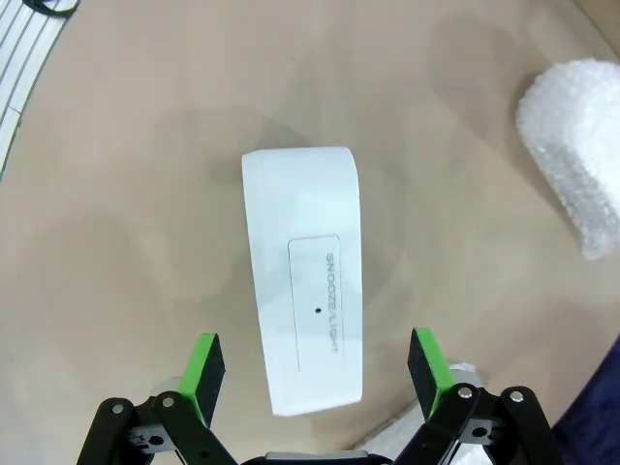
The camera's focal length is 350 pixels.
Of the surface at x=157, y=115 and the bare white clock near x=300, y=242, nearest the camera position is the bare white clock near x=300, y=242.
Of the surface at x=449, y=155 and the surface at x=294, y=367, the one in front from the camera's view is the surface at x=294, y=367.
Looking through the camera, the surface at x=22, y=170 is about 18 centimetres away.
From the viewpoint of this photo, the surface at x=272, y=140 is 20 centimetres away.
